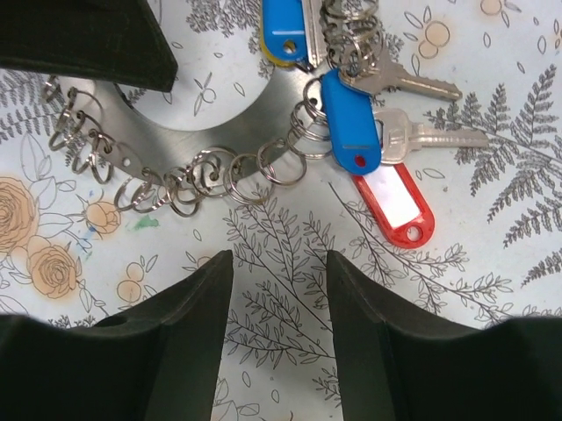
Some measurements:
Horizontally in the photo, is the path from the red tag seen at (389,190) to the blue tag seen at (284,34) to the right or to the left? left
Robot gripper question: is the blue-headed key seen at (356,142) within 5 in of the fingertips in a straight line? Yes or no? yes
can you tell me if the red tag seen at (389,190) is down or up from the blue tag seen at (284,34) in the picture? down
